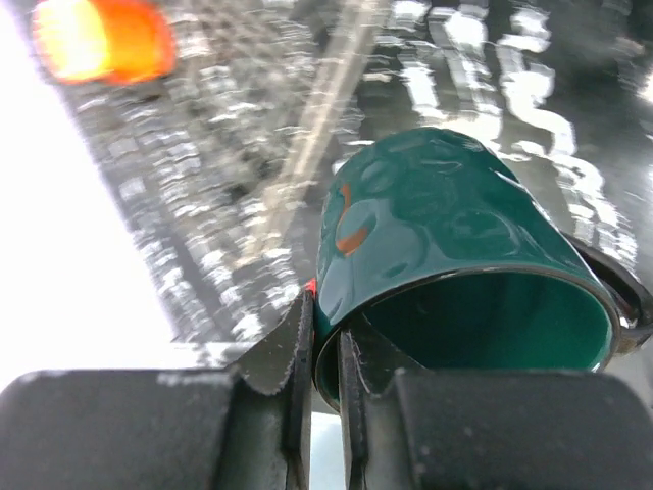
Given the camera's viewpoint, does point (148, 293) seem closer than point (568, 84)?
No

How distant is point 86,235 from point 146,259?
12.1 centimetres

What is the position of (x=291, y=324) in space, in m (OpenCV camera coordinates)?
(-0.011, 0.020, 0.109)

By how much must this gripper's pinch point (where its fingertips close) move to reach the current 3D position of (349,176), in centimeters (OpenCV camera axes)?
(0.9, -4.7, 0.1)

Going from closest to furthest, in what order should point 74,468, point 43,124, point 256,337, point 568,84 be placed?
point 74,468 < point 568,84 < point 256,337 < point 43,124

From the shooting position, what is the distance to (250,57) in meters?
0.421

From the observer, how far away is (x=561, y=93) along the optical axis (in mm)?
274

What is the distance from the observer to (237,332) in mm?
660

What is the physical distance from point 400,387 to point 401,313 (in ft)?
0.476

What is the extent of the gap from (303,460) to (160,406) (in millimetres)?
66

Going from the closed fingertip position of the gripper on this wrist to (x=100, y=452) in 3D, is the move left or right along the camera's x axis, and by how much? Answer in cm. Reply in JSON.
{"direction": "left", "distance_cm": 1.6}

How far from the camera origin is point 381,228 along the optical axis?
11.5cm

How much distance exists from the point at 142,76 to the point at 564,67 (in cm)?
43.5

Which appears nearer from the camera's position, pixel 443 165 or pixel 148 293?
pixel 443 165

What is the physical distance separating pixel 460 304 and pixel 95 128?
2.396 feet

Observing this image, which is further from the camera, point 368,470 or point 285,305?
point 285,305

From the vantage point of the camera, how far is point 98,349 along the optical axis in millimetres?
739

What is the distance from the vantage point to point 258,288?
0.576m

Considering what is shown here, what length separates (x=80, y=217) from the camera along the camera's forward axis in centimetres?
74.7

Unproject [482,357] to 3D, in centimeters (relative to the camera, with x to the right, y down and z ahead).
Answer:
(5.8, 4.2, 15.3)

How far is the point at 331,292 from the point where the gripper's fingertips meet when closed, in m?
0.037

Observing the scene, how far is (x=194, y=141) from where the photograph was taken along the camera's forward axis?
0.534 meters

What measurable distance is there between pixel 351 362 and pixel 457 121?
288 mm

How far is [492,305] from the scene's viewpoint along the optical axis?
15.7 centimetres

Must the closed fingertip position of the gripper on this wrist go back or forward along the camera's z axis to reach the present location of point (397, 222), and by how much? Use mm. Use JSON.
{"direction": "back", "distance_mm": 36}

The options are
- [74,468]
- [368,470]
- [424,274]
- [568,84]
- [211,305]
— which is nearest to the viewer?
[74,468]

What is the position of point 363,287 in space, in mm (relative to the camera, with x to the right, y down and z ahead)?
(9, 10, 104)
